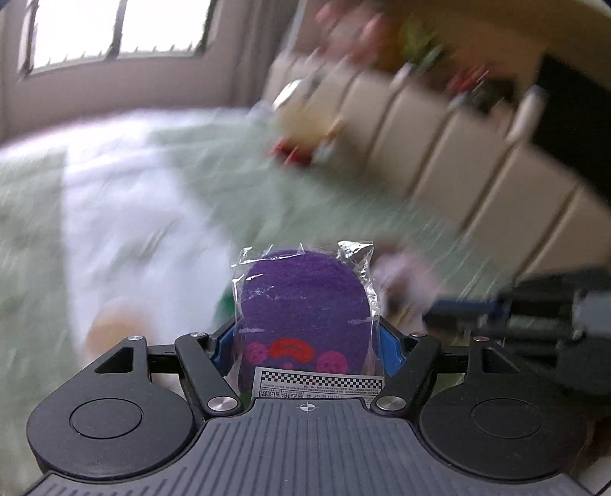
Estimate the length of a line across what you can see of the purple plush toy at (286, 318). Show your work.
Real size ~ 5.8 cm
Edge pixels: (241, 319), (369, 317)
Apparent size = sqrt((369 - 241)**2 + (319 - 317)**2) = 128 px
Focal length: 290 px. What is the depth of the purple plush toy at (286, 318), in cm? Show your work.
Depth = focal length * real size / apparent size = 290 * 5.8 / 128 = 13.1 cm
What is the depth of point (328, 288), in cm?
13.4
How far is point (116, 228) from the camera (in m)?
0.458
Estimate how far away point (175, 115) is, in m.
1.031
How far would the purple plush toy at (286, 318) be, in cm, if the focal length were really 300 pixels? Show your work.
Depth = focal length * real size / apparent size = 300 * 5.8 / 128 = 13.6 cm
